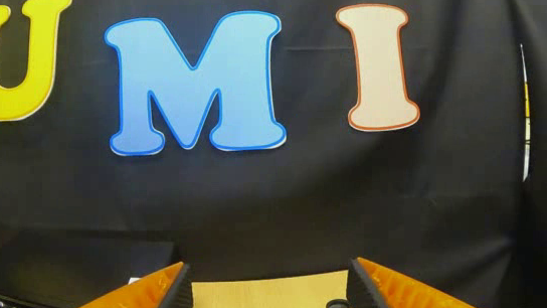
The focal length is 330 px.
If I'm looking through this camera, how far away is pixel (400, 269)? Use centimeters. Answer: 68.3
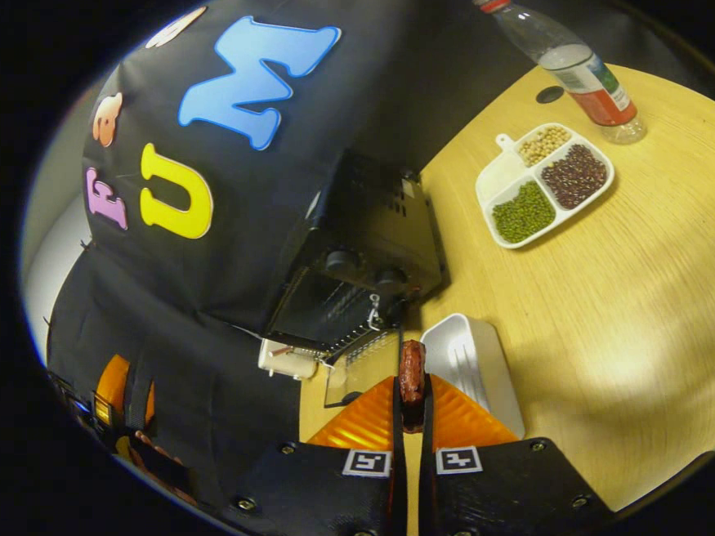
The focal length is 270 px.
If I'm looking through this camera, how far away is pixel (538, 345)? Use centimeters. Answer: 16.5
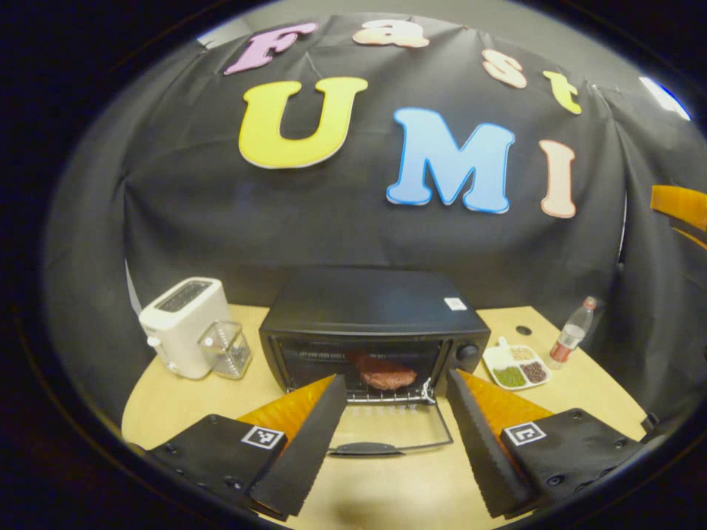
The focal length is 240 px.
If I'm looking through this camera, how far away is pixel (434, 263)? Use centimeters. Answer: 63.3
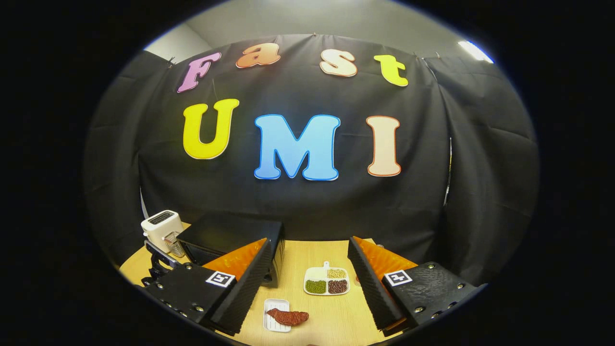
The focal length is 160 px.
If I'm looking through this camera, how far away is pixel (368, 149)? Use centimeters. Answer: 59.3
